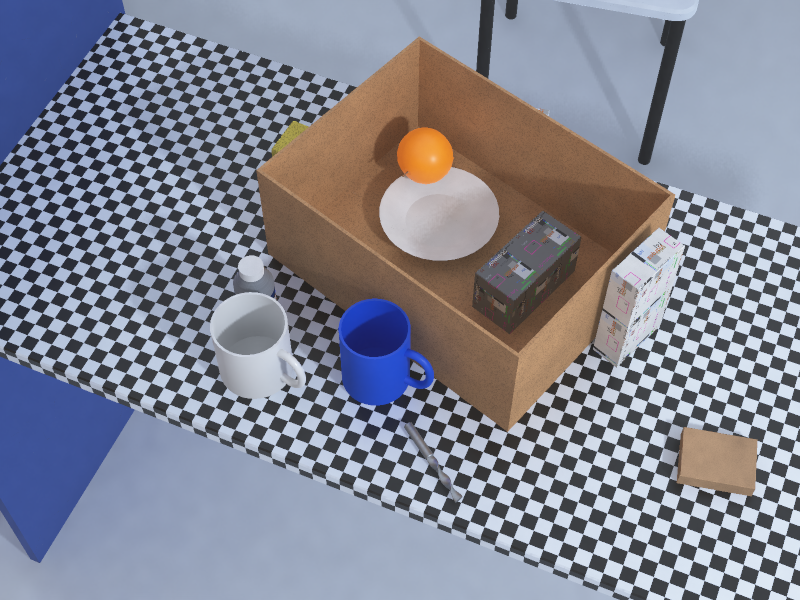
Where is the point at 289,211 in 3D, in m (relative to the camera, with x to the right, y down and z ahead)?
(-0.134, -0.107, 1.526)

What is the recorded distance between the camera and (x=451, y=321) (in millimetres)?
1421

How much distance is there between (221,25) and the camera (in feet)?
10.06

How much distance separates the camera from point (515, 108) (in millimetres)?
1593

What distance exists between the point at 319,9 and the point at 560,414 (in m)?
1.83

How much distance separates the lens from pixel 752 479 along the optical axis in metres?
1.45

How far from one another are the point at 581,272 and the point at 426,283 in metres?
0.20

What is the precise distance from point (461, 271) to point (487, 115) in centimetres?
20.6

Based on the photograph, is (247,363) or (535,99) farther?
(535,99)

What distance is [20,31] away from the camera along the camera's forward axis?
66.09 inches

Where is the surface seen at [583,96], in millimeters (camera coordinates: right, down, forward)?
(427, -473, 2937)

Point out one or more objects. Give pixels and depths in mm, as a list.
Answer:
- mug (254, 334): 1575 mm

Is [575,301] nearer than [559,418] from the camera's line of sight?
Yes

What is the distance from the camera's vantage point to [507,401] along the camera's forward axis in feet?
4.78

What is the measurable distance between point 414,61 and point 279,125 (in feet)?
0.77

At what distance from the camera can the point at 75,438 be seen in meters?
2.26

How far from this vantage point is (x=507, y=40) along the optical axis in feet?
9.97

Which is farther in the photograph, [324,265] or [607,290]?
[324,265]
